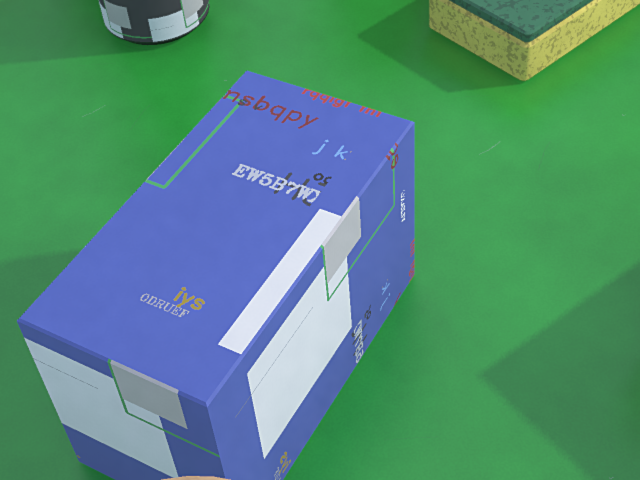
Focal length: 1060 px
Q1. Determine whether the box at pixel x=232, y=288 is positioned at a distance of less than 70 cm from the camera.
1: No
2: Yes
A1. 2

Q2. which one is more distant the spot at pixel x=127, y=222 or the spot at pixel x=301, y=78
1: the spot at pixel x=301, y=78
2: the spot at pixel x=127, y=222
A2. 1

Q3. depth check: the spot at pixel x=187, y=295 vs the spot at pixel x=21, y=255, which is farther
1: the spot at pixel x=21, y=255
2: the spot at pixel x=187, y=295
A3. 1

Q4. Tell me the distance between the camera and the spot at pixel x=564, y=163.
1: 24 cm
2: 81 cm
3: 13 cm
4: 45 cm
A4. 4

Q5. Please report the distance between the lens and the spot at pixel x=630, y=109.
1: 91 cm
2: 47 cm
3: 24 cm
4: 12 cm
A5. 2

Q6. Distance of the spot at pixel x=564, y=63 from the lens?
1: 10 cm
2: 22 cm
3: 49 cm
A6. 3

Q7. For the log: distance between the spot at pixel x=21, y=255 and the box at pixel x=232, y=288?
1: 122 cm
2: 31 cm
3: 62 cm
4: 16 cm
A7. 4

